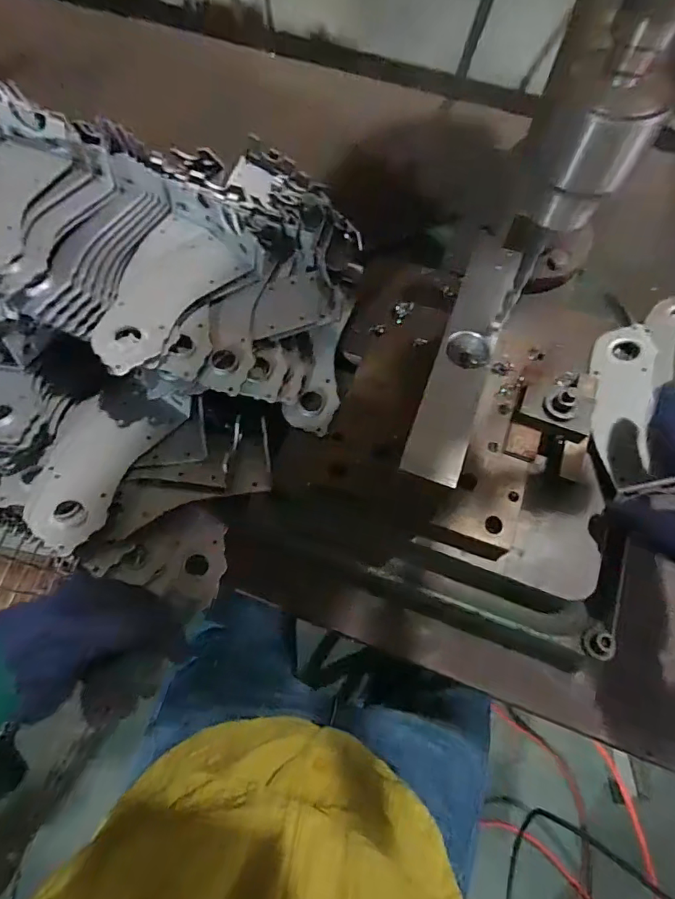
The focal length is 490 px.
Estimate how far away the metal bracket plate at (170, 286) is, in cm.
44.3
